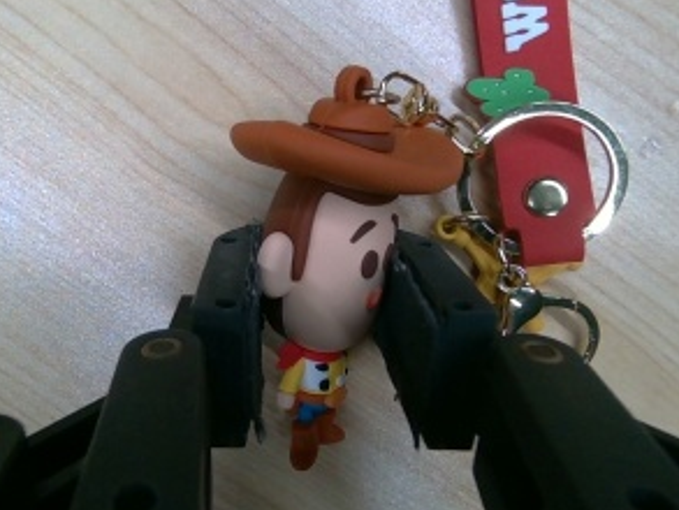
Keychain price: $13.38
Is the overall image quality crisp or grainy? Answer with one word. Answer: Grainy
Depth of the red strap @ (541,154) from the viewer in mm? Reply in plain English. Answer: Approximately 105 mm.
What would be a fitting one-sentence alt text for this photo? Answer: A black gripper holds a cowboy figurine keychain above a light wood-grain surface.
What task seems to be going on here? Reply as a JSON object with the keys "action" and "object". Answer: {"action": "grasping", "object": "cowboy figurine keychain"}
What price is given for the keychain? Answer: $13.38
